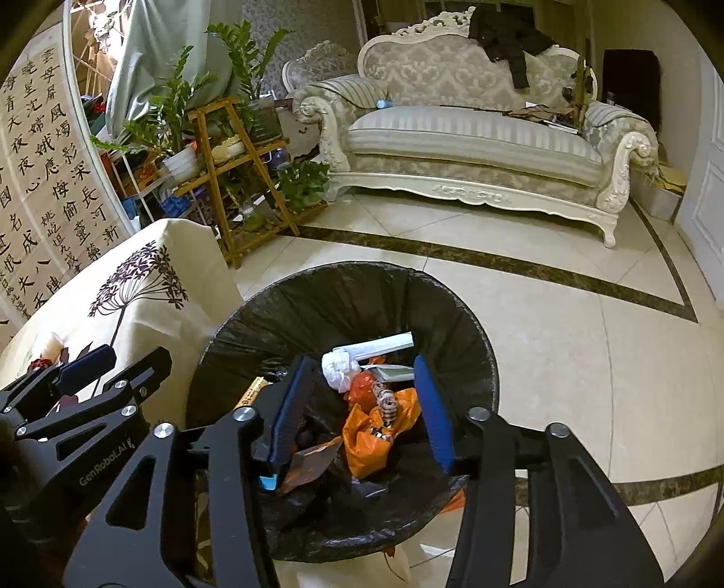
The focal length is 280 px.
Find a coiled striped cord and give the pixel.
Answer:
(384, 402)

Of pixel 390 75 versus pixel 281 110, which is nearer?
pixel 390 75

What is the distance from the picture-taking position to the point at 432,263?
3.606 feet

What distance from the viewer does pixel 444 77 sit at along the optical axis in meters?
1.299

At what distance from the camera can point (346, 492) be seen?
7.34 inches

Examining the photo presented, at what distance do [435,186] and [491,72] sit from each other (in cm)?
91.1

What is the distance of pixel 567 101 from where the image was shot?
102.7cm

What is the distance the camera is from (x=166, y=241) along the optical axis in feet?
0.949

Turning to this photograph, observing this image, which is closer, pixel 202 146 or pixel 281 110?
pixel 202 146

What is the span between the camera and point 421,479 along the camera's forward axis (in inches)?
6.46

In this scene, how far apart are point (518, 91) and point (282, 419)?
6.221 feet

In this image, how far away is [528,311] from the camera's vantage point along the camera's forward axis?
2.812 feet

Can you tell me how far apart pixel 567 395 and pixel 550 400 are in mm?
66

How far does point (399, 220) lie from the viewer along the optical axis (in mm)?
1334

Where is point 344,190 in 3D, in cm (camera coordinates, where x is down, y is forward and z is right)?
(-60.5, 159.0, -11.0)

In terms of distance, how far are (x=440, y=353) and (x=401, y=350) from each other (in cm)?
5.1

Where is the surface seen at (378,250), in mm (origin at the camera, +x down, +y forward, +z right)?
(-180, 1199, 67)

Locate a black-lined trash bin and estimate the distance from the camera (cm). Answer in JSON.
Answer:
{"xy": [461, 325], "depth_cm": 23.3}

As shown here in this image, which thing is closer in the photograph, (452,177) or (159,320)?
(159,320)
